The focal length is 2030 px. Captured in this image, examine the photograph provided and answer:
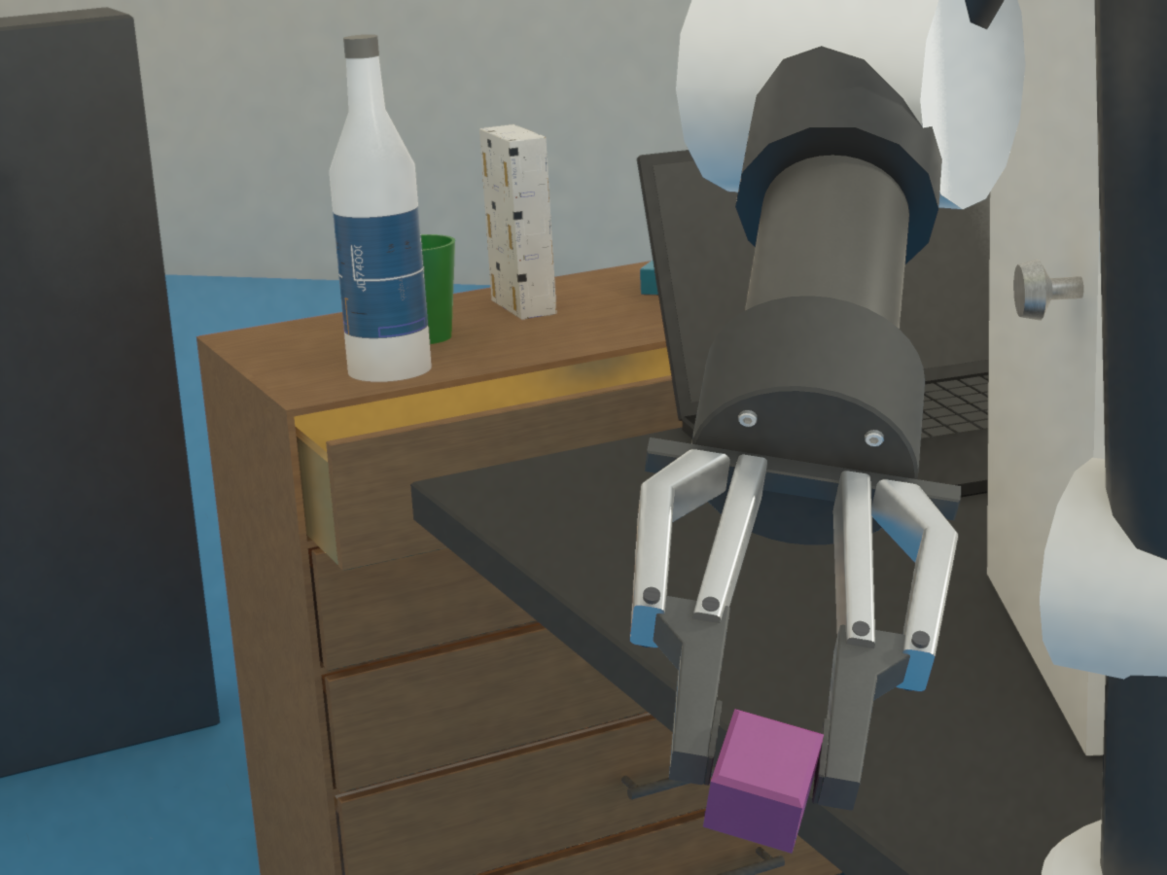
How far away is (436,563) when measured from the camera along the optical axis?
1835 millimetres

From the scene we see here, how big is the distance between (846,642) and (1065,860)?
0.347 m

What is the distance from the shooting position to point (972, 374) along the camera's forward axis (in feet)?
4.980

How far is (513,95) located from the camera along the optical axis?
4562mm

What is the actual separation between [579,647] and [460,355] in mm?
749

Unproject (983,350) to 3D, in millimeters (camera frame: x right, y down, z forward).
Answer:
(301, -65, 1523)

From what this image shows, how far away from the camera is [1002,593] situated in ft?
3.722

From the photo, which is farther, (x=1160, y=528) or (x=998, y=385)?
(x=998, y=385)

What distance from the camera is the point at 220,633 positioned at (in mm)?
2861

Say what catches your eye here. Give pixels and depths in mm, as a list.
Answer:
- cube (762, 781): 470 mm

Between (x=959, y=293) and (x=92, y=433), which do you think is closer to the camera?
(x=959, y=293)

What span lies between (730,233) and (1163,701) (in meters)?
0.786

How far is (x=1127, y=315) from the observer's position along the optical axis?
69.4 centimetres

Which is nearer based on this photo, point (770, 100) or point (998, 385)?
point (770, 100)

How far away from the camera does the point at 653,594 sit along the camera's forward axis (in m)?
0.509

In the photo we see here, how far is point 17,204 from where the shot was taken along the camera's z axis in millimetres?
2299

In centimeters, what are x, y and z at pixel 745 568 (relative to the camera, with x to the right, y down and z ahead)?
(9.7, 7.8, 121.1)

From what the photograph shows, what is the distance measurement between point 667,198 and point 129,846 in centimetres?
119.0
